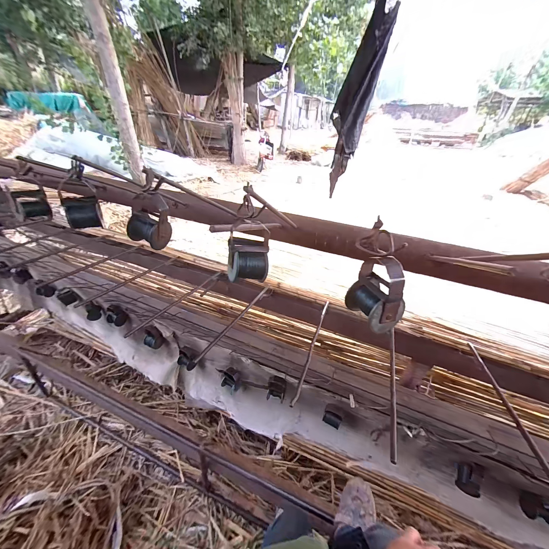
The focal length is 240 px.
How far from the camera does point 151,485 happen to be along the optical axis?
2.982ft

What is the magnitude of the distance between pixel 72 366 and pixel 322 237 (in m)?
1.50

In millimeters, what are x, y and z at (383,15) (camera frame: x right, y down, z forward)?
(751, -1792, 1625)

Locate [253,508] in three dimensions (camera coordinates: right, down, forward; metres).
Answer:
(-0.077, 0.845, 0.848)

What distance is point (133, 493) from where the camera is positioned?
882 mm

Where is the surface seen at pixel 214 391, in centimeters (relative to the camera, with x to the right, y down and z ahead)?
(-19.8, 38.5, 77.6)

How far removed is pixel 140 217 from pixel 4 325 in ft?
5.17

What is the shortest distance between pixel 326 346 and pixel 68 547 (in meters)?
0.95

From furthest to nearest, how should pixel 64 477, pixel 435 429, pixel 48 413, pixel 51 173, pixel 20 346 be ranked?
pixel 20 346
pixel 48 413
pixel 64 477
pixel 51 173
pixel 435 429

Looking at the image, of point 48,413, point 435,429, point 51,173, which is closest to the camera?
point 435,429

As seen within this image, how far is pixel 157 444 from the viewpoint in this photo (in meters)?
1.01

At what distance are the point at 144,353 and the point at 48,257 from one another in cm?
56.1

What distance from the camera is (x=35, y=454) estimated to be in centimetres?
89.6

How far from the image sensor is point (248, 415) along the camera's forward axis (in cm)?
75.3

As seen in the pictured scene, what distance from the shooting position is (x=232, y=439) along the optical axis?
40.27 inches

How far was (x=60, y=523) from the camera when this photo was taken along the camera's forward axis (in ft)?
2.25

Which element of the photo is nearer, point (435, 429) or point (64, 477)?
point (435, 429)

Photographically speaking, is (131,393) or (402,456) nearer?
(402,456)

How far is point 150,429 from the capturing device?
1.06 m

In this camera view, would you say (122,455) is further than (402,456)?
Yes

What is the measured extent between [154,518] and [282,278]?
5.631 ft

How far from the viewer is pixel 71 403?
110.4 centimetres

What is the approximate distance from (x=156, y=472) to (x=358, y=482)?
0.79m
